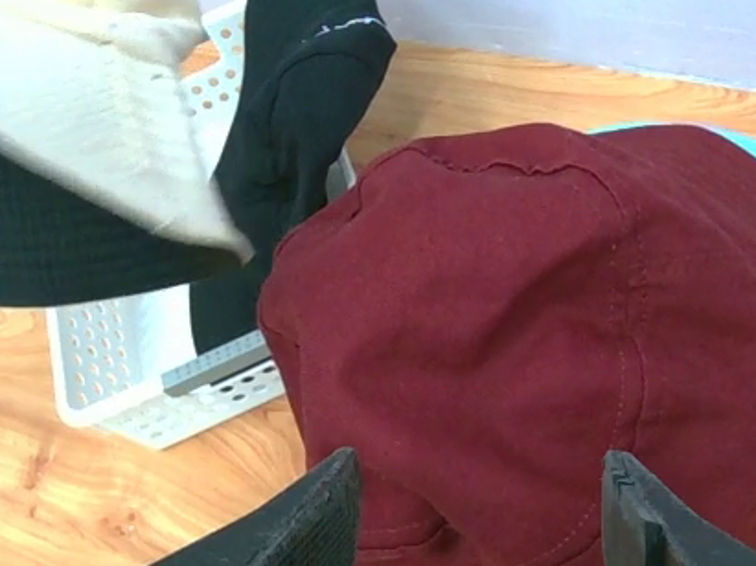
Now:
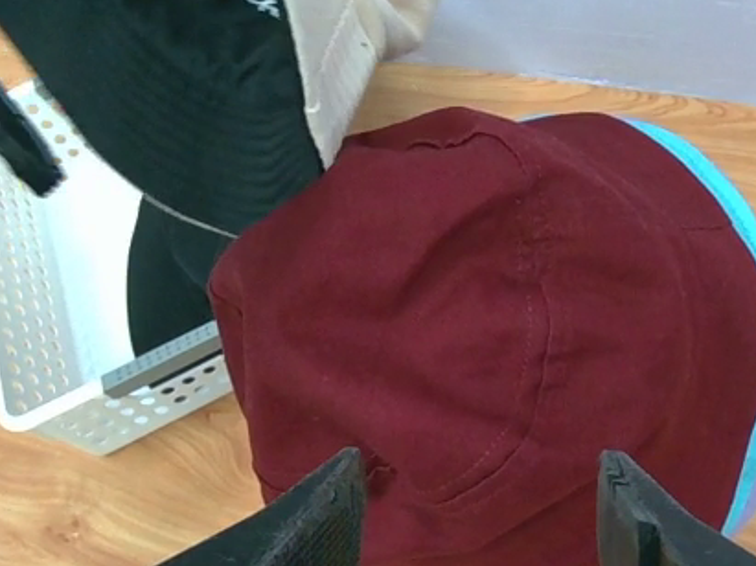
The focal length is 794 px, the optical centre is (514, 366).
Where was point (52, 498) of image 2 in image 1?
[110, 490]
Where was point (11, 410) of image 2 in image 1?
[73, 403]
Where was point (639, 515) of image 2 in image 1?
on the gripper
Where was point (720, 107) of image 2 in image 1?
out of view
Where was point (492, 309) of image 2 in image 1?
[578, 362]
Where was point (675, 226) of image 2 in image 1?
out of view
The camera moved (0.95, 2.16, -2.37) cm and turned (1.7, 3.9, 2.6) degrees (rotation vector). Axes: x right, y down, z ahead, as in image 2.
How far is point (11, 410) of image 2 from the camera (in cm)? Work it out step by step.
In image 1: (73, 403)
Lens distortion: small
Without the rotation = (73, 403) rotated by (-1.7, -3.9, -2.6) degrees = (1, 451)
Shift in y = 451 − 410 = 41 px
Pixels from centre = 451 − 366 = 85 px
Depth = (focal length × move down − pixels from centre × move ahead) / shift = (794 × 2.16 − 85 × (-2.37)) / 41 = (1715.04 − (-201.45)) / 41 = 1916.49 / 41 = 46.7 cm
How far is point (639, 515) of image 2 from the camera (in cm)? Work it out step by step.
In image 1: it moves with the camera, so can't triangulate
Estimated depth ≈ 10.8 cm
